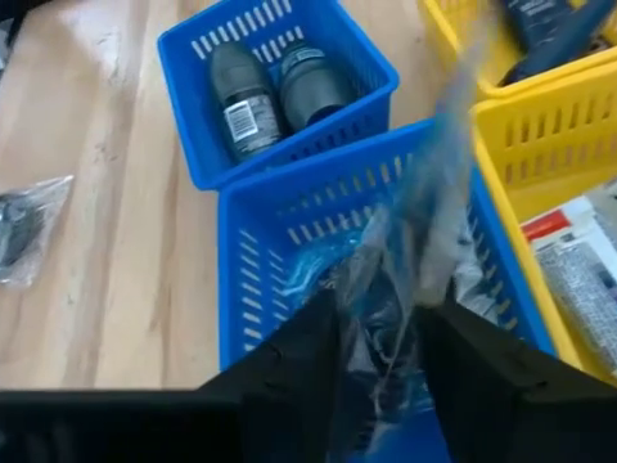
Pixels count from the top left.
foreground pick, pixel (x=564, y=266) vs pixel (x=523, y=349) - pixel (x=523, y=349)
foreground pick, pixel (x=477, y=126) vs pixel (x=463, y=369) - pixel (x=463, y=369)
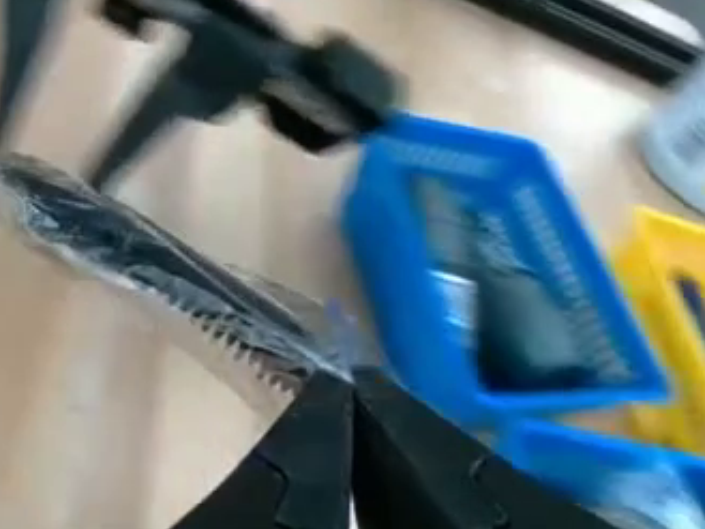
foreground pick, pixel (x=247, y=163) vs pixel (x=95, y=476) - pixel (x=95, y=476)
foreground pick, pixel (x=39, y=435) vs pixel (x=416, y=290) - pixel (x=39, y=435)
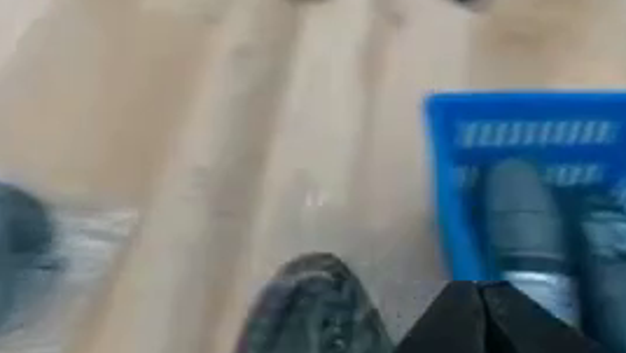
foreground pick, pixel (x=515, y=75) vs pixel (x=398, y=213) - pixel (x=398, y=213)
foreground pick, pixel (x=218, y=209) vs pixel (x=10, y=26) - pixel (x=218, y=209)
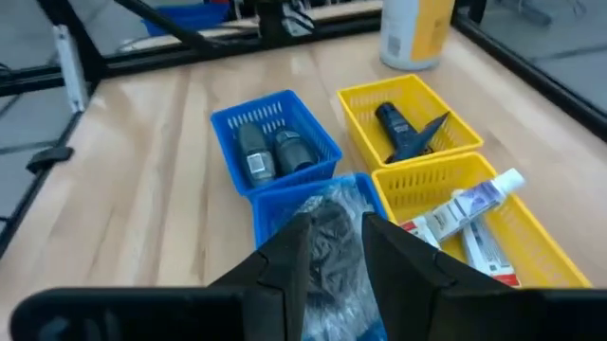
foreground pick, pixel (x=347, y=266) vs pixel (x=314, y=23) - pixel (x=347, y=266)
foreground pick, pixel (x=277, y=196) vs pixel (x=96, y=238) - pixel (x=277, y=196)
